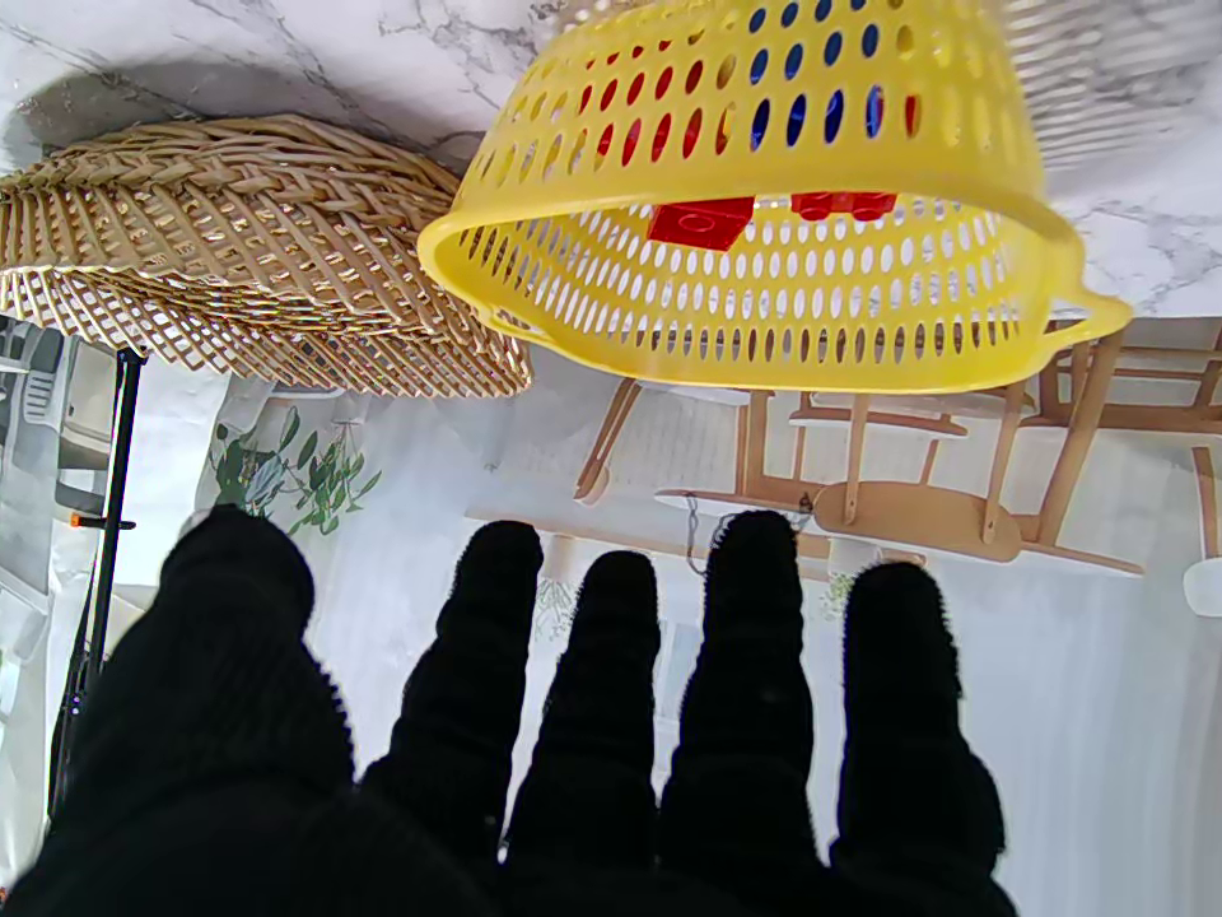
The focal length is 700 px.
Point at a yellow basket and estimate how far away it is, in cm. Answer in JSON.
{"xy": [780, 242], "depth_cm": 26.6}
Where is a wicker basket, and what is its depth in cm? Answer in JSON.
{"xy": [247, 246], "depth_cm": 24.3}
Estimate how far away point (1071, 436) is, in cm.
60.3
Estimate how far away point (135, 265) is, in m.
0.244
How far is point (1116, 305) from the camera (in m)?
0.159
